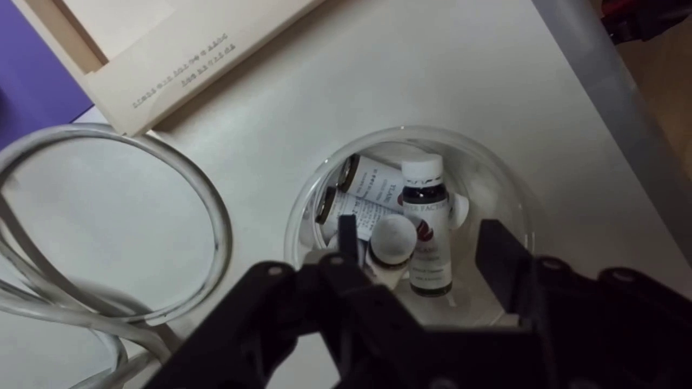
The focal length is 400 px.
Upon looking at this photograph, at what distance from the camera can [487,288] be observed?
10.61 inches

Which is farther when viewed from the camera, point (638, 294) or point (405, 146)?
point (405, 146)

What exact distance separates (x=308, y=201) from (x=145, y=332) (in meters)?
0.134

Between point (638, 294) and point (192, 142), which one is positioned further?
point (192, 142)

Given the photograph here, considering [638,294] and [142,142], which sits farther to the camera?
[142,142]

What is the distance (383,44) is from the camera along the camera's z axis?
236 mm

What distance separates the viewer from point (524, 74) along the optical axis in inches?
9.59

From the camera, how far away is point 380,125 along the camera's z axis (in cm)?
24.6

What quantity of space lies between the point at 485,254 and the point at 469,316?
13.1cm

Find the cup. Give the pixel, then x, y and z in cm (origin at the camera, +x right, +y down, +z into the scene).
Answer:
(492, 183), at (9.4, -0.8, 25.7)

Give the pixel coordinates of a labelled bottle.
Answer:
(431, 233)

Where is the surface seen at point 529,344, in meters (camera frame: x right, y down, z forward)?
(0.042, 0.034, 0.091)

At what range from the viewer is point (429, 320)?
26.9 centimetres

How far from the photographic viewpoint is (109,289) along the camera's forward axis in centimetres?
26.2

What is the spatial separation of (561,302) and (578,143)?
19.3cm

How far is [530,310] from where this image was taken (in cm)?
10.7

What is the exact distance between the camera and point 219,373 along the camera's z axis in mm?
80

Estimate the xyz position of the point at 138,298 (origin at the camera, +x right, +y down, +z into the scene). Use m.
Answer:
(-0.139, 0.068, 0.264)

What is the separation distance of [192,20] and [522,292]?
0.640ft
